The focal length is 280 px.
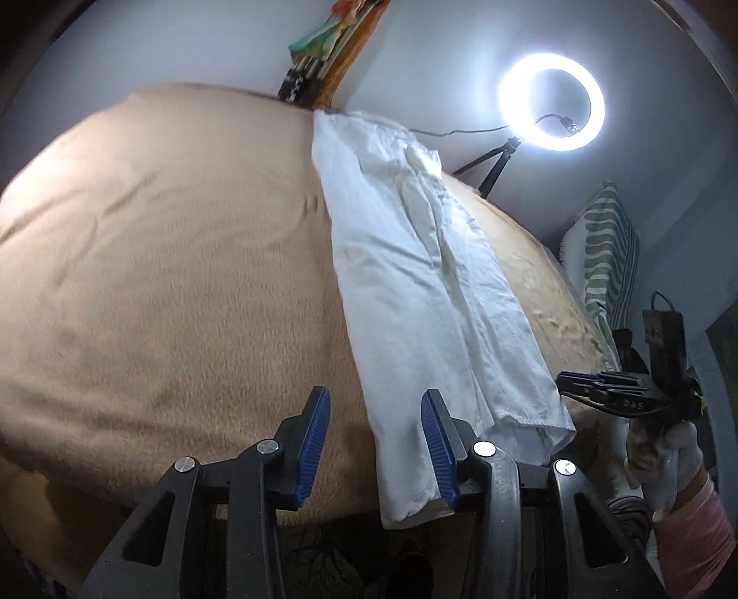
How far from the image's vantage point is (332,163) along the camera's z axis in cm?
28.9

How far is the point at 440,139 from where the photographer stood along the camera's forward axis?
1.917ft

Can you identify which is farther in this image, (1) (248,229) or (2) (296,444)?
(1) (248,229)

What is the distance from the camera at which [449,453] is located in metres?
0.08

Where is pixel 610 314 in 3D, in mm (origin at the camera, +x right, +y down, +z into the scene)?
(1003, -17, 880)

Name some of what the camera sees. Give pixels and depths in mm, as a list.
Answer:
- folded white garment (415,286): 203 mm
- tan blanket (161,277): 126 mm

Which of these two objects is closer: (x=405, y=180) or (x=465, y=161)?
(x=405, y=180)

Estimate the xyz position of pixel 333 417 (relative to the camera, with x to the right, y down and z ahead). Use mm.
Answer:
(-20, 51, 139)

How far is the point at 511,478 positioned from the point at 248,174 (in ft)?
0.91

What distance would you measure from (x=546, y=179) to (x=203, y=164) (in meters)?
0.92

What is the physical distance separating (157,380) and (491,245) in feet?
1.53

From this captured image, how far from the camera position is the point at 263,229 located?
187 mm

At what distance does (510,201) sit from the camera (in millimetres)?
772

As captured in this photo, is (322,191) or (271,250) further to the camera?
(322,191)

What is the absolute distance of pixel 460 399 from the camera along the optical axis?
16.9 centimetres

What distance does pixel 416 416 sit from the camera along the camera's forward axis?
135mm

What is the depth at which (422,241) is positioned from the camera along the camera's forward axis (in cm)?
27.0

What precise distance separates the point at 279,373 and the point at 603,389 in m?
0.28
